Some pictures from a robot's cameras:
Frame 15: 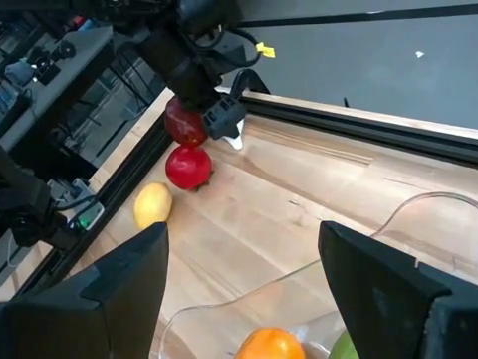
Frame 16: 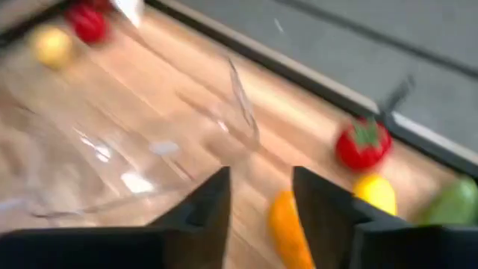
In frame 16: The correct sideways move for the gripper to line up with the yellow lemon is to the right.
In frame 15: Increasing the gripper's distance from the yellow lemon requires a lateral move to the right.
